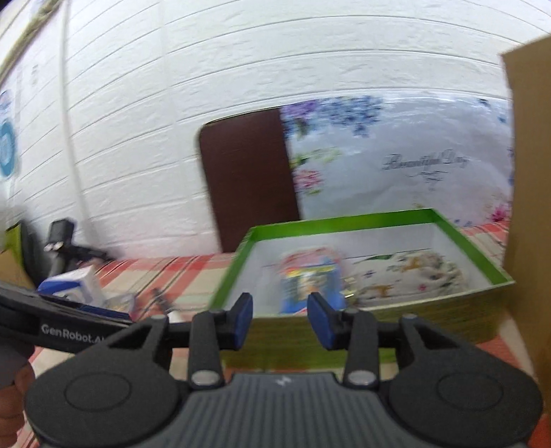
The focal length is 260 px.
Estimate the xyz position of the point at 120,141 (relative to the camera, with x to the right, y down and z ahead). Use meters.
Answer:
(-0.337, -0.183, 0.486)

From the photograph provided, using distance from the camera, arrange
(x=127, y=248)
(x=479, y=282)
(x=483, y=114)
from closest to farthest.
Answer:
(x=479, y=282), (x=483, y=114), (x=127, y=248)

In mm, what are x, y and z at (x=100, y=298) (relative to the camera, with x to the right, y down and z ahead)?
(-281, 114, 343)

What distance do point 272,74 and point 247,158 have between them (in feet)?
0.529

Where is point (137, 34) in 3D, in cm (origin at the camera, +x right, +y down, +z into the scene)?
(-30.0, -41.4, 40.4)

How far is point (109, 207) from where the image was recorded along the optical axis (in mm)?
540

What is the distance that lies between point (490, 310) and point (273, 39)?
50.4 cm

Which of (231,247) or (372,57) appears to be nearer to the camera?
(372,57)

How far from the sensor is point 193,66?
423 mm

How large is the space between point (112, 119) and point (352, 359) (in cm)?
62.3

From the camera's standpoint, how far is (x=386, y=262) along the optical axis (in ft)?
0.881

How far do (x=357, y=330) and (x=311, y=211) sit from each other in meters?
0.384

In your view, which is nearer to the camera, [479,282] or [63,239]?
[479,282]

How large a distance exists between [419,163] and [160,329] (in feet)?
1.503

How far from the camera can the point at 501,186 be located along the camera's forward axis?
0.384m

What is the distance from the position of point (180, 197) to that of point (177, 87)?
22.1cm

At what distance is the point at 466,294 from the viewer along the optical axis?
0.161 meters

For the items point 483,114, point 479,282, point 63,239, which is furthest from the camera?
point 63,239

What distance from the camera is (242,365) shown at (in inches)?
8.54

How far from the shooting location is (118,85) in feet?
1.465

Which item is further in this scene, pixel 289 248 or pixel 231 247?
pixel 231 247

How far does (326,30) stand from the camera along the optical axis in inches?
14.78

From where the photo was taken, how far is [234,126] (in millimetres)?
439
